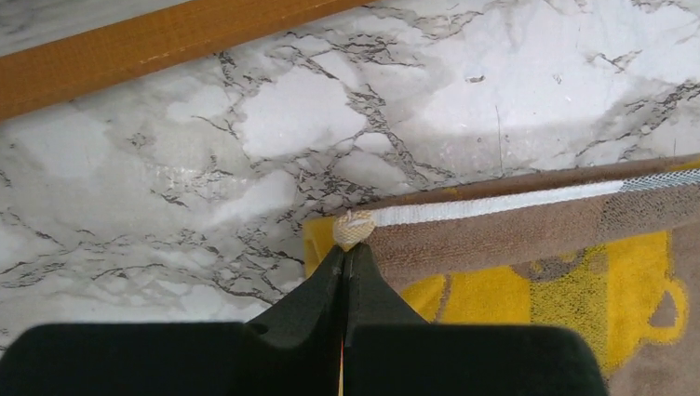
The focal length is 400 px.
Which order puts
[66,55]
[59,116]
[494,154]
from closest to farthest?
[66,55] < [59,116] < [494,154]

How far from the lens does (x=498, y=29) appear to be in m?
0.20

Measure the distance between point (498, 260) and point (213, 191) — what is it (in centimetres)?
14.1

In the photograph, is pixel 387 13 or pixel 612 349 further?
pixel 612 349

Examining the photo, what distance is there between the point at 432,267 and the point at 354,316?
0.368 ft

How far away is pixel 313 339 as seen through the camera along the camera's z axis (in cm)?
6.5

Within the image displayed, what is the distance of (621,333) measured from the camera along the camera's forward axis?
0.730ft

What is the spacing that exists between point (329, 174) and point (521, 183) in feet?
0.33

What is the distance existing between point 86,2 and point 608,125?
0.26m

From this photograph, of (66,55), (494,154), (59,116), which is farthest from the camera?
(494,154)

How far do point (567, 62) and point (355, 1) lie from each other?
0.12m

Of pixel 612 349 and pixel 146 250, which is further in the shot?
pixel 612 349

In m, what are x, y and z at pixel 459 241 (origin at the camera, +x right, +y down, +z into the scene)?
(0.051, 0.020, 0.186)

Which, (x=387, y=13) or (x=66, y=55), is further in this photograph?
(x=387, y=13)

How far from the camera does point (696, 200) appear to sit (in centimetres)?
20.7

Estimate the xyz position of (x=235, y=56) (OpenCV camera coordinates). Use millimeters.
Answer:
(-52, -65, 186)

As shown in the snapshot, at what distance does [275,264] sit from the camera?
0.19 meters

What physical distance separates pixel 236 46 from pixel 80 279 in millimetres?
125

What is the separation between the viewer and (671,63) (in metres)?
0.22

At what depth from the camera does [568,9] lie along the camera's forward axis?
209 millimetres

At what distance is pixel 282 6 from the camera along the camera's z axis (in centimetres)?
16.7

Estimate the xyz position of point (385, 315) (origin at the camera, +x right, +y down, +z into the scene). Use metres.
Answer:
(0.007, 0.024, 0.081)

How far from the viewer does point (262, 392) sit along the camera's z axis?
0.04m
